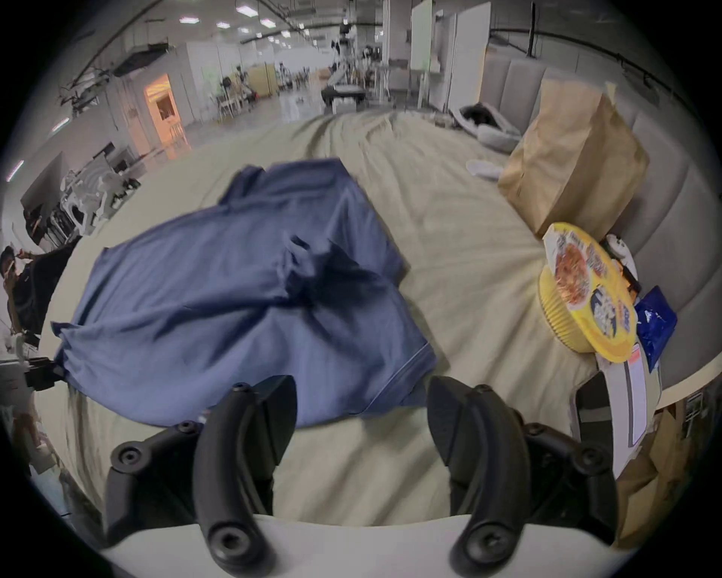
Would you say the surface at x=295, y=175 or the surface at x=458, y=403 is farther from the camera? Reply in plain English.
The more distant is the surface at x=295, y=175.

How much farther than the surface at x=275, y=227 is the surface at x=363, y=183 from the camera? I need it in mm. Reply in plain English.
The surface at x=363, y=183 is farther by 50 mm.

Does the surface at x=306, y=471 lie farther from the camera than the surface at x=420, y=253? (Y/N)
N

